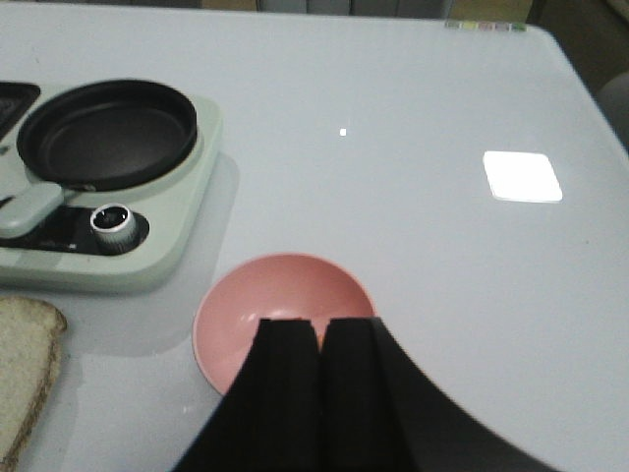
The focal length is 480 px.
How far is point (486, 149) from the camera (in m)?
0.587
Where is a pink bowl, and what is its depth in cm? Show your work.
Location: (276, 285)
Endpoints: (194, 349), (344, 270)
Size in pixels = sqrt((344 - 194)**2 + (349 - 270)**2) = 170 px
Physical size ~ 13.1 cm
Depth = focal length * physical size / size in pixels = 480 * 13.1 / 170 = 37.0 cm
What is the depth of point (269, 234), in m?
0.491
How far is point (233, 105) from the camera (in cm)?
63.7
